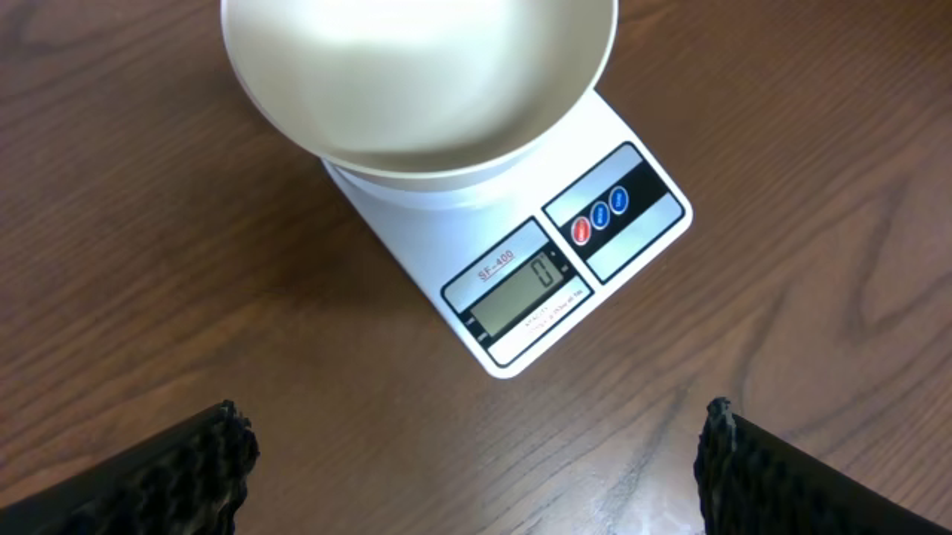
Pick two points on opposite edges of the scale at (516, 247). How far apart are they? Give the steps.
Real span ≈ 15.0 cm
Edges: (412, 277), (615, 114)
Span in pixels = √((615 - 412)² + (277 - 114)²) = 260 px
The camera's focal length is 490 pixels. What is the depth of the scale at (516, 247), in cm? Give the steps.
Depth = focal length · real span / span in pixels = 490 · 15.0 / 260 = 28.3 cm
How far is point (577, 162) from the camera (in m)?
0.275
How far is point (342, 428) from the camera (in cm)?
26.5
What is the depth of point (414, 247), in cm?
26.4
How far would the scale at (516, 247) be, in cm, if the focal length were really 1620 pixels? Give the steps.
Depth = focal length · real span / span in pixels = 1620 · 15.0 / 260 = 93.5 cm
